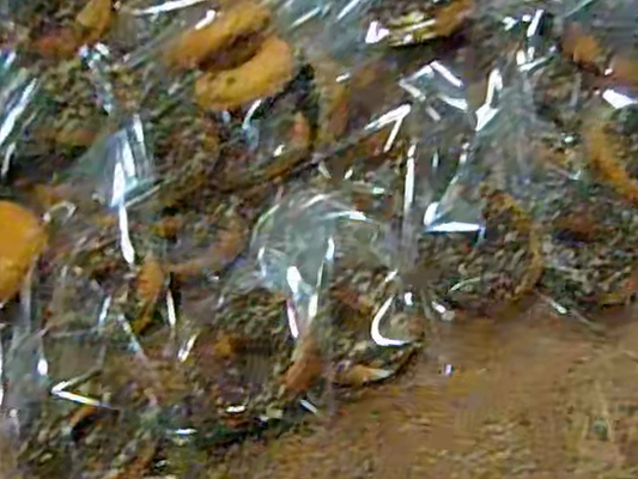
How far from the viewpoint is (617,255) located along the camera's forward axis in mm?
553

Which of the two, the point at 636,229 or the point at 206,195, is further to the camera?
the point at 206,195

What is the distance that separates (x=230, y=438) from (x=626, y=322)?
0.274 meters

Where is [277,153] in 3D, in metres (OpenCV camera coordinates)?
(-0.030, -0.064, 0.646)

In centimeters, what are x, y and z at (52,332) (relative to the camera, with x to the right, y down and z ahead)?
(-17.3, 6.2, 55.8)

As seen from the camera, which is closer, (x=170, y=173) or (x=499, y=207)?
(x=499, y=207)

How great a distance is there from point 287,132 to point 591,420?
317 millimetres

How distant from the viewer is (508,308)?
1.780 ft

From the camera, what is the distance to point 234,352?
1.735ft

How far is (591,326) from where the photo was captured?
0.539 meters

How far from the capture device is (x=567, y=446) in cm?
48.1

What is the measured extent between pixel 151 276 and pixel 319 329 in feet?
0.440

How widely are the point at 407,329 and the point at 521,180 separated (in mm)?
149

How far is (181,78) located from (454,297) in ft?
0.895

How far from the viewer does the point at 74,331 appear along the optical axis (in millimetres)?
558

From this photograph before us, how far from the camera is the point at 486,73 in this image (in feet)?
2.033

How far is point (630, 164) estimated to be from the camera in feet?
1.922

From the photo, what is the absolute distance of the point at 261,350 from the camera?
0.524 meters

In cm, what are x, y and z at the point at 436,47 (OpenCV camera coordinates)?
(9.3, -14.9, 66.2)

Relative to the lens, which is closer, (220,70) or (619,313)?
(619,313)

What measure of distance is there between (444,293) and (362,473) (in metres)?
0.144
